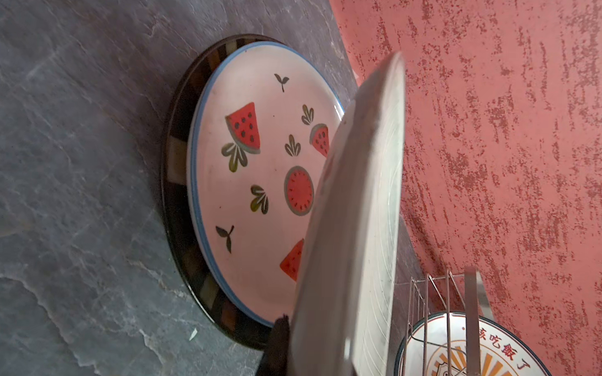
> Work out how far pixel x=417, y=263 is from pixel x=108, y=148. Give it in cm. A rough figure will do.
Approximately 54cm.
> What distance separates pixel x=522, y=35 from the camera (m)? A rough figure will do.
Looks like 0.32m.
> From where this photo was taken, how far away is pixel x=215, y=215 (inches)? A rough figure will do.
Around 7in.
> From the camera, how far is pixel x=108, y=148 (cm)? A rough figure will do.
It's about 15cm away.
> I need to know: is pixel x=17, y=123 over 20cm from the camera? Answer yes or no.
No
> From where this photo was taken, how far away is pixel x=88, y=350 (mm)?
Somewhere near 133mm.
